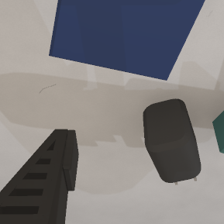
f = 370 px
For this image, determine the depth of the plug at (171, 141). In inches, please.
About 7.6 inches.
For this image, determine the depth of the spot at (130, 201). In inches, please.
About 12.0 inches.
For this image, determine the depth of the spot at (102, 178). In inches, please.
About 11.0 inches.
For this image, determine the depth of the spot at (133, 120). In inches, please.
About 9.2 inches.
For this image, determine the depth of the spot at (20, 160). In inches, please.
About 10.4 inches.
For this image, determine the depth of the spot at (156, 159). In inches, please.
About 7.9 inches.
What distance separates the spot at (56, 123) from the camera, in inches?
Estimated at 9.3 inches.
